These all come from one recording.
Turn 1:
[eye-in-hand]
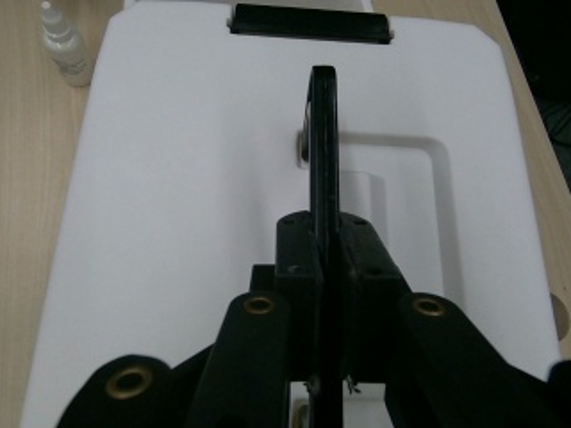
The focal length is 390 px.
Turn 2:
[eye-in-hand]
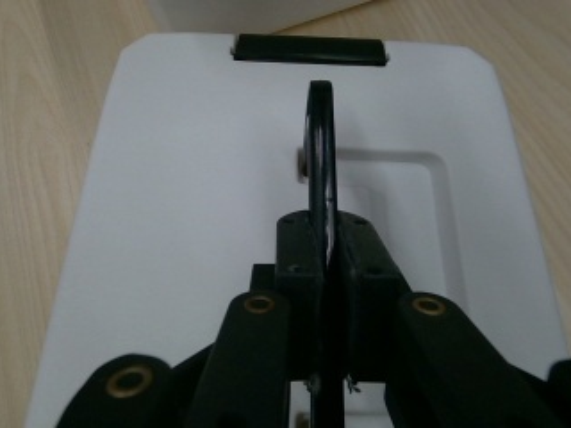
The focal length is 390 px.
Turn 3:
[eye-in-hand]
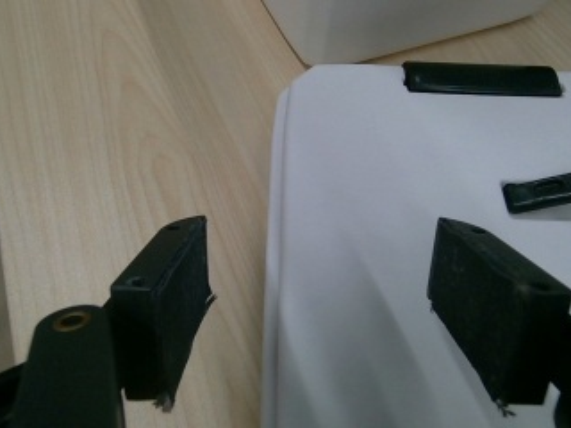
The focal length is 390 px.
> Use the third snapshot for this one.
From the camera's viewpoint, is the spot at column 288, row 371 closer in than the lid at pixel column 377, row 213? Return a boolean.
true
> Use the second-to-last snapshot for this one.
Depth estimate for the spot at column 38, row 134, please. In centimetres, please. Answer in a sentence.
Looking through the camera, the spot at column 38, row 134 is about 21.8 centimeters away.
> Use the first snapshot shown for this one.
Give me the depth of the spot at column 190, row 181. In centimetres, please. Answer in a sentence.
The depth of the spot at column 190, row 181 is 14.0 centimeters.
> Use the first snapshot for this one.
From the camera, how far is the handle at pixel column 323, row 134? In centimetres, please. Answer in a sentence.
Relative to the camera, the handle at pixel column 323, row 134 sits at a depth of 10.2 centimeters.
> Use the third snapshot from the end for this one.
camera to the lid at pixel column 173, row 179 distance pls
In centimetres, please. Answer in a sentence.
Measured from the camera, the lid at pixel column 173, row 179 is 13.9 centimeters away.
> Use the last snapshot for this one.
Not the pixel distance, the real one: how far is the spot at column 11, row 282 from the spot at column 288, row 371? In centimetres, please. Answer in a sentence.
distance from the spot at column 11, row 282 to the spot at column 288, row 371 is roughly 11.7 centimeters
